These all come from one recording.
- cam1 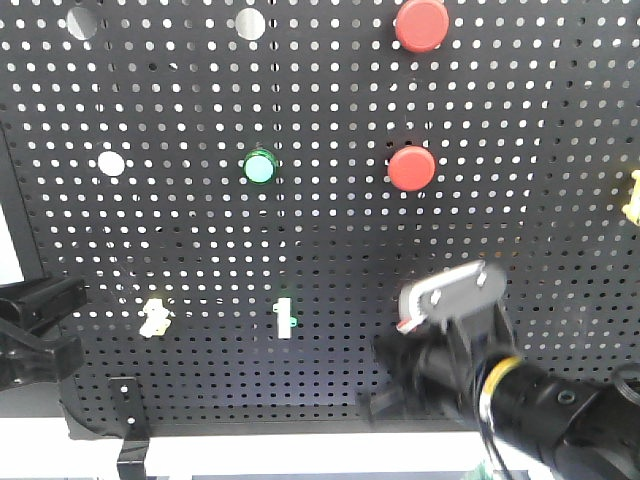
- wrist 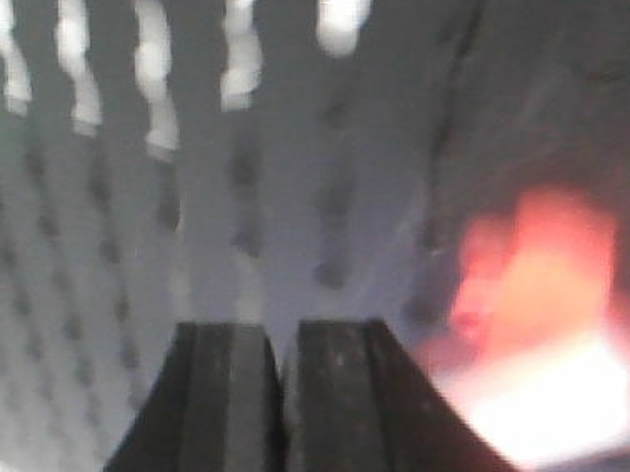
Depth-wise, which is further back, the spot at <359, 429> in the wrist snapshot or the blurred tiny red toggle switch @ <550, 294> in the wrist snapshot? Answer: the blurred tiny red toggle switch @ <550, 294> in the wrist snapshot
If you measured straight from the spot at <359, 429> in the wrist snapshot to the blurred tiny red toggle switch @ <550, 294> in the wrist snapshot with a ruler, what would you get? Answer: about 5.9 centimetres
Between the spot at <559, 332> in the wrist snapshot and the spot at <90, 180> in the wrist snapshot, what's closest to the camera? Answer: the spot at <559, 332> in the wrist snapshot
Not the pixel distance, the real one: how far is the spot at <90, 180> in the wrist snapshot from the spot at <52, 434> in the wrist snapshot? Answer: about 11.2 centimetres
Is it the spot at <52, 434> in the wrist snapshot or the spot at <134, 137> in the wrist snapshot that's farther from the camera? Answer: the spot at <52, 434> in the wrist snapshot
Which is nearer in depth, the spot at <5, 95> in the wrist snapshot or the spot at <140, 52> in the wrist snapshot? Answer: the spot at <140, 52> in the wrist snapshot
